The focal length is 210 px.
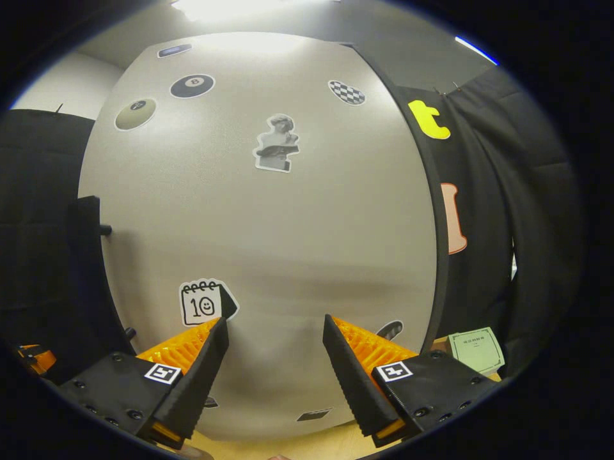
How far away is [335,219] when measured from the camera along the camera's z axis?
16.4cm

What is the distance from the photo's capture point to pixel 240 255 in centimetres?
13.6

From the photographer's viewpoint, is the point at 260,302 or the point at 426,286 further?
the point at 426,286

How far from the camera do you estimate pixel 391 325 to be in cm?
18.3

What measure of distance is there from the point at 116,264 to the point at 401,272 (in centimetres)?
25.2

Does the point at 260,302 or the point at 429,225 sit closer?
the point at 260,302

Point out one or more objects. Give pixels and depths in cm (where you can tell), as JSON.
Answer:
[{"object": "dark handle", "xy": [87, 275]}, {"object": "door", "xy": [272, 243], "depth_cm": 14.4}, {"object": "green card", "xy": [476, 349]}]

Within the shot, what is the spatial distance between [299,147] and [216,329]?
16.8 cm

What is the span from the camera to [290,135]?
15.6cm

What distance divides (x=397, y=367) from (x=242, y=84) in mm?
264

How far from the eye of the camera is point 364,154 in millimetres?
181

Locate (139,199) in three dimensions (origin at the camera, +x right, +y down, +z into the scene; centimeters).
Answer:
(-12.1, -2.7, 11.1)

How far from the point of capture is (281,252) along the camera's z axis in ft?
0.48

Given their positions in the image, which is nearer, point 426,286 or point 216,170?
point 216,170

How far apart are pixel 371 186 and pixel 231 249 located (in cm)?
13.6

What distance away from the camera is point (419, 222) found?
0.20 meters

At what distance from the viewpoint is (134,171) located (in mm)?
109

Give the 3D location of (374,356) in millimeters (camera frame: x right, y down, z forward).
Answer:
(40, 76, 86)
